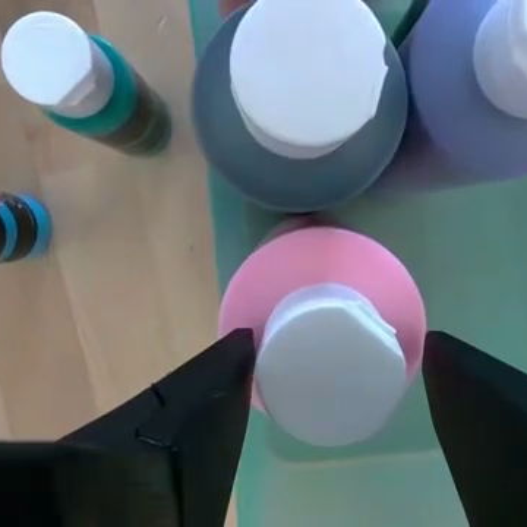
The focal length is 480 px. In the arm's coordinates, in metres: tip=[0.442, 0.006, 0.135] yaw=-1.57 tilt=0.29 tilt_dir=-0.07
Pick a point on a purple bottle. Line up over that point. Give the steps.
Purple bottle: at (508, 101)
Going straight down, the gripper lands at: (336, 350)
Offset right in the image ≈ 0.034 m
Offset up in the image ≈ 0.053 m
Image right, in the arm's axes = (cos(yaw), sin(yaw)) = (cos(-1.57), sin(-1.57)) = (0.001, -1.000)
Image up, in the arm's axes = (-sin(yaw), cos(yaw)) = (1.000, 0.001)
Move = offset right × image right + offset up × image up = 0.034 × (0.001, -1.000) + 0.053 × (1.000, 0.001) = (0.053, -0.034) m
Target = tip + move = (0.442, 0.006) + (0.053, -0.034) = (0.495, -0.028) m
Distance to move = √(0.053² + (-0.034)²) = 0.063 m
Lined up before moving (within 0.02 m)? 0.063 ≥ 0.02, so no
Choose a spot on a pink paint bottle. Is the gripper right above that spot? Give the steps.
Pink paint bottle: at (322, 316)
Going straight down, the gripper lands at: (336, 350)
Offset right in the image ≈ -0.005 m
Offset up in the image ≈ 0.012 m
Image right, in the arm's axes = (cos(yaw), sin(yaw)) = (cos(-1.57), sin(-1.57)) = (0.001, -1.000)
Image up, in the arm's axes = (-sin(yaw), cos(yaw)) = (1.000, 0.001)
Move = offset right × image right + offset up × image up = -0.005 × (0.001, -1.000) + 0.012 × (1.000, 0.001) = (0.012, 0.005) m
Target = tip + move = (0.442, 0.006) + (0.012, 0.005) = (0.454, 0.011) m
Distance to move = √(0.012² + 0.005²) = 0.013 m
Lined up (within 0.02 m)? 0.013 < 0.02, so yes
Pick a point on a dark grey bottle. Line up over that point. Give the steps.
Dark grey bottle: at (299, 125)
Going straight down, the gripper lands at: (336, 350)
Offset right in the image ≈ -0.009 m
Offset up in the image ≈ 0.044 m
Image right, in the arm's axes = (cos(yaw), sin(yaw)) = (cos(-1.57), sin(-1.57)) = (0.001, -1.000)
Image up, in the arm's axes = (-sin(yaw), cos(yaw)) = (1.000, 0.001)
Move = offset right × image right + offset up × image up = -0.009 × (0.001, -1.000) + 0.044 × (1.000, 0.001) = (0.044, 0.009) m
Target = tip + move = (0.442, 0.006) + (0.044, 0.009) = (0.486, 0.015) m
Distance to move = √(0.044² + 0.009²) = 0.045 m
Lined up before moving (within 0.02 m)? 0.045 ≥ 0.02, so no
